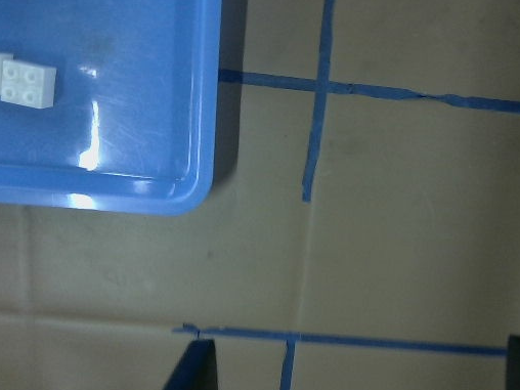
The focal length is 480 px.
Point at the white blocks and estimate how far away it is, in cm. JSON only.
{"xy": [25, 81], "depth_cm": 37.1}
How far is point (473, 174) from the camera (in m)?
0.421
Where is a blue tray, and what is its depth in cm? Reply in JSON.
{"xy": [204, 83], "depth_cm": 36.6}
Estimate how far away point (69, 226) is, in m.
0.424
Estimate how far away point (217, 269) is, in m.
0.437
